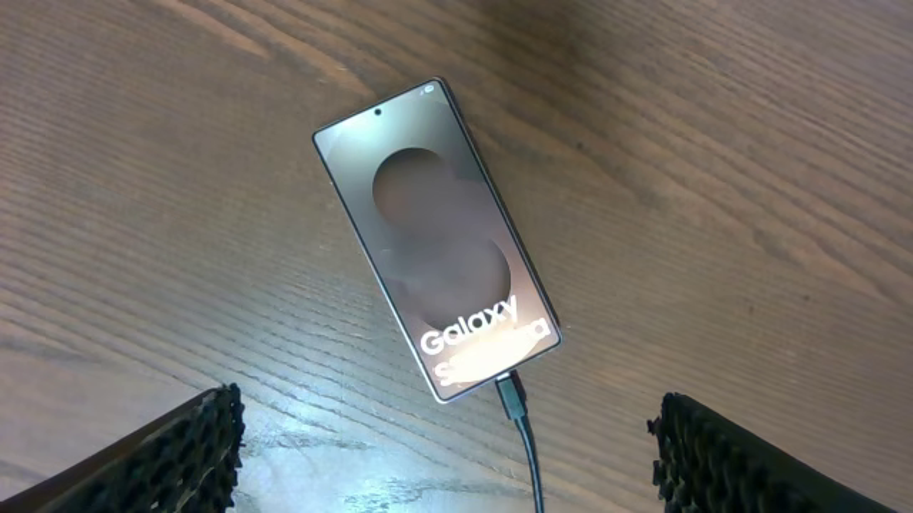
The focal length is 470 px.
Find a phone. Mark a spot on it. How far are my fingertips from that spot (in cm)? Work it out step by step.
Where the fingertips would meet: at (455, 420), depth: about 9.5 cm
Phone: at (435, 232), depth: about 25.3 cm
Forward = object depth - fingertip depth = 25.3 - 9.5 = 15.8 cm
Right of the fingertips: about -1.3 cm
Down from the fingertips: about -4.7 cm
Total distance = sqrt(forward^2 + right^2 + down^2) = sqrt(15.8^2 + (-1.3)^2 + (-4.7)^2) = 16.5 cm
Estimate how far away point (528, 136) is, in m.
0.269
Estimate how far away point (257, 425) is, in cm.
25.0
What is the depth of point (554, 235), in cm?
27.1
